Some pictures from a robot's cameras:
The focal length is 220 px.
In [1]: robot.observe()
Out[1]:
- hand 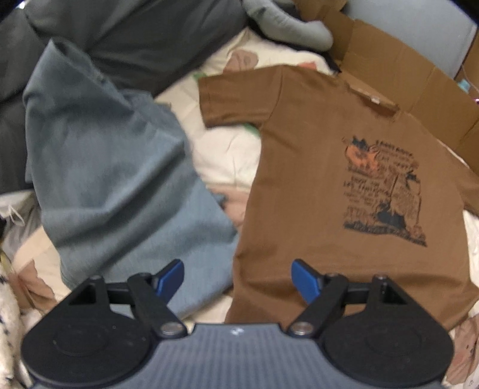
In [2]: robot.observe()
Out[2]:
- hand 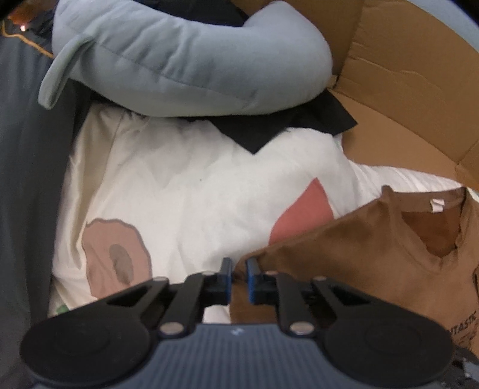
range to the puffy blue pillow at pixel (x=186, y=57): 10.9 cm.
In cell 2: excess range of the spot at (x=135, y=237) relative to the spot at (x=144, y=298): 8.6 cm.
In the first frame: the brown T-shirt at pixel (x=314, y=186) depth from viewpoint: 33.9 cm.
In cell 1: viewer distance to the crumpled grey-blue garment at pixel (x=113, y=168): 26.2 cm.
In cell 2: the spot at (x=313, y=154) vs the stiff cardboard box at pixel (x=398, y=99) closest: The spot at (x=313, y=154).
